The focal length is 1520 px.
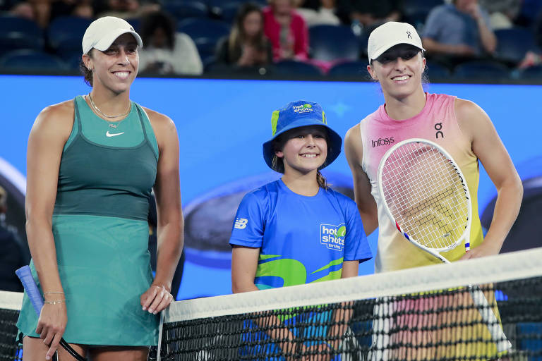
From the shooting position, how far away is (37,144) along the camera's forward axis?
15.5ft

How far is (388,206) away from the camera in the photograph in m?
5.75

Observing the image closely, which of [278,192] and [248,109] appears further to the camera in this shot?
[248,109]

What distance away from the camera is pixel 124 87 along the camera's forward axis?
499 cm

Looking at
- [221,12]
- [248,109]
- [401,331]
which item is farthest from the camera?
[221,12]

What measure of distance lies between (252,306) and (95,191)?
24.2 inches

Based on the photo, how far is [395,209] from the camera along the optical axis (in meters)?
5.71

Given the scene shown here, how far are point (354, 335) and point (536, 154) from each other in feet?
20.2

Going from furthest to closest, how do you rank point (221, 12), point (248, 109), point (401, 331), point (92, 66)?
point (221, 12) > point (248, 109) > point (92, 66) > point (401, 331)

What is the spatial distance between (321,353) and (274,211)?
3.82ft

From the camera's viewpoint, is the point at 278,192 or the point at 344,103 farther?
the point at 344,103

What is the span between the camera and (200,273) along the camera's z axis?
32.7ft

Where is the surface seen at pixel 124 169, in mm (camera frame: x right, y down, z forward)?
(-464, -35, 4812)

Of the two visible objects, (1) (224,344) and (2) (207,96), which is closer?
(1) (224,344)

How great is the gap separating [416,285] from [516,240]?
6223 mm

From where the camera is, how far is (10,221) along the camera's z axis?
9953 millimetres

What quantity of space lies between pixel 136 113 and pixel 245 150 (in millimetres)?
5074

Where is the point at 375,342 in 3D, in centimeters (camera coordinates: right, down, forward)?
(30, 47, 443)

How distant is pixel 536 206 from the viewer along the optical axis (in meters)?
10.4

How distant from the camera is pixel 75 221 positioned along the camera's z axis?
4789mm

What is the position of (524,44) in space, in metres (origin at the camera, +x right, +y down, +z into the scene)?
(2.40, -1.29, 14.39)

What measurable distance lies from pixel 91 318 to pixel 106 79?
2.64 feet

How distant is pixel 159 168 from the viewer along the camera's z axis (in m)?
5.17
